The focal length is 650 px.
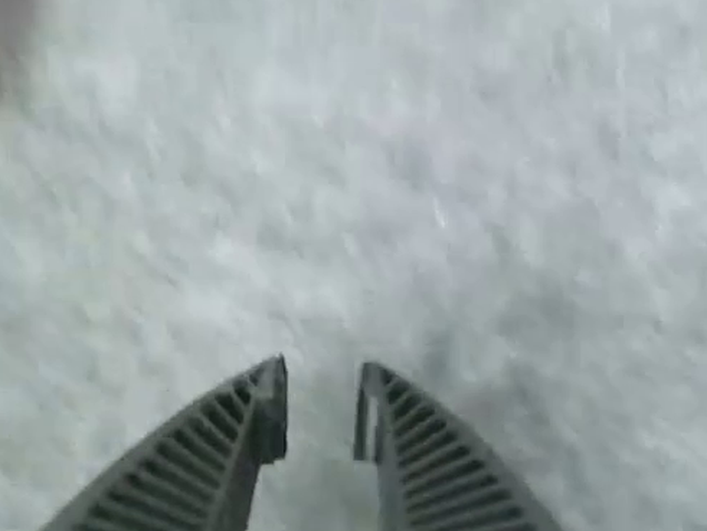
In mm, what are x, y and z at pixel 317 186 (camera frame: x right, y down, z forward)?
(-11, -24, 196)

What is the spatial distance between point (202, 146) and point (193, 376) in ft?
0.231

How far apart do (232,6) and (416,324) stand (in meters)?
0.124

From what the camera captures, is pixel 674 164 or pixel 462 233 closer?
pixel 462 233

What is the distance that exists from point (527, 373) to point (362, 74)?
109 millimetres

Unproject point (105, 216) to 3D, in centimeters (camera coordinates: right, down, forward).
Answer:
(-7.0, -1.4, 18.2)

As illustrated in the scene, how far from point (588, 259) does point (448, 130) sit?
0.060m

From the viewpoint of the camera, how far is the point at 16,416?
0.158 metres

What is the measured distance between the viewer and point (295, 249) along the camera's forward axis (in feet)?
0.613

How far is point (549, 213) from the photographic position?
0.670ft

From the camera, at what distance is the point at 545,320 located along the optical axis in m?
0.190

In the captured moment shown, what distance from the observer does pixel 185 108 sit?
0.654 feet

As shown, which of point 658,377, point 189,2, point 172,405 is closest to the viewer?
point 172,405

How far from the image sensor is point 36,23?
0.202 meters

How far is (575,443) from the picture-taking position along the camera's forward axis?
0.176 meters

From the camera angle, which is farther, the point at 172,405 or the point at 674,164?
the point at 674,164

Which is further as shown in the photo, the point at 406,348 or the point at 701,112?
the point at 701,112

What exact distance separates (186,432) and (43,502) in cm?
7.5

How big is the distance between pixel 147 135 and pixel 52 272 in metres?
0.049

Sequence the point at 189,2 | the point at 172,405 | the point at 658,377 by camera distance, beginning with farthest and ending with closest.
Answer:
1. the point at 189,2
2. the point at 658,377
3. the point at 172,405

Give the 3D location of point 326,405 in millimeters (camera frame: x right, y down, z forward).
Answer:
(-7, 37, 171)

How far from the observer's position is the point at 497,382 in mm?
180

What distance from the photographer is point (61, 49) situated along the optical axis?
0.200 meters
